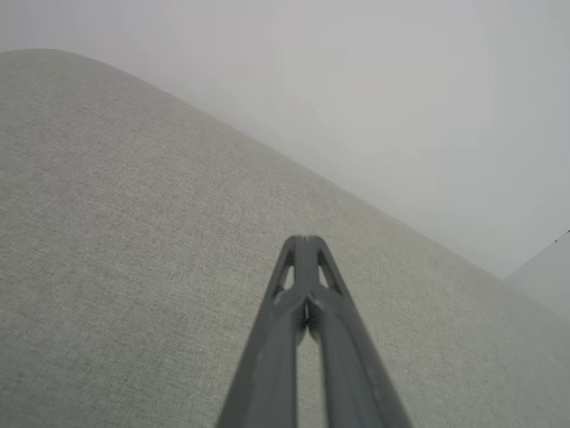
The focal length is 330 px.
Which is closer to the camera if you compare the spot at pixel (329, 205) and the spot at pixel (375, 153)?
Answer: spot at pixel (329, 205)
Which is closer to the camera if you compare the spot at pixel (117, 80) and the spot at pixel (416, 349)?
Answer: spot at pixel (416, 349)
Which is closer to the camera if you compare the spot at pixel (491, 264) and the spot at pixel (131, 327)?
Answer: spot at pixel (131, 327)
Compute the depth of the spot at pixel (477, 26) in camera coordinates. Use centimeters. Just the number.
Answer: 49.4
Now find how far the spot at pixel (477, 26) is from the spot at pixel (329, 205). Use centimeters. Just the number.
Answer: 39.9
